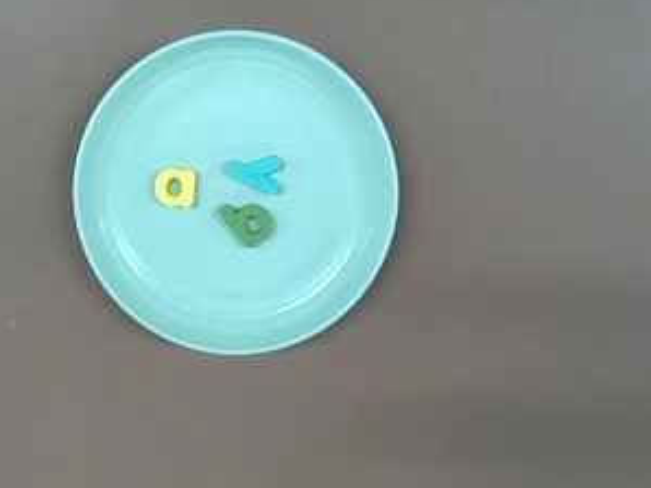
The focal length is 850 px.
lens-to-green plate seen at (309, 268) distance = 54.7 cm.
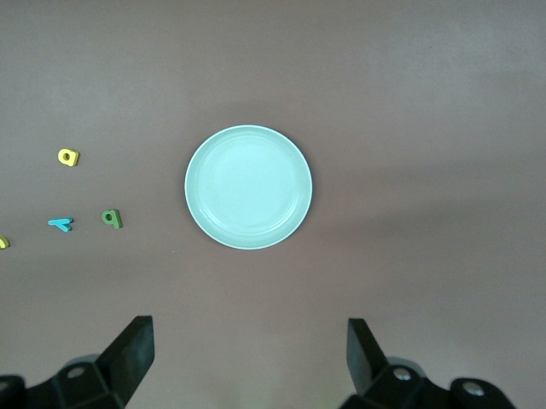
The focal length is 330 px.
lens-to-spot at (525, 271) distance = 58.7 cm.
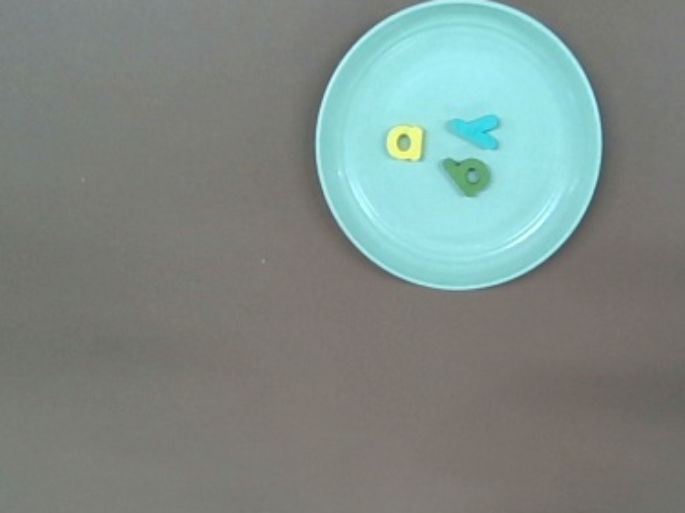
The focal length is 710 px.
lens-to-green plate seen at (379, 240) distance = 53.2 cm.
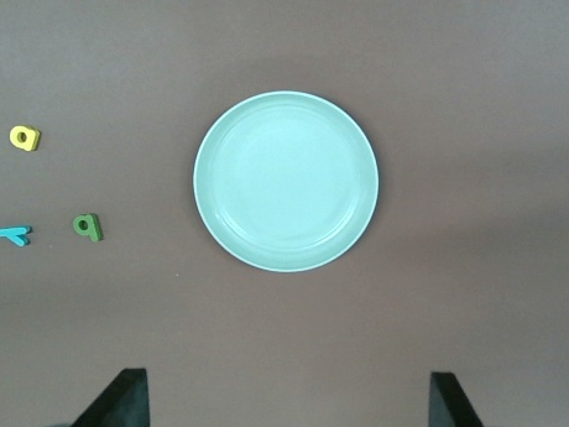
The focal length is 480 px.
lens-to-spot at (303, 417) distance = 61.8 cm.
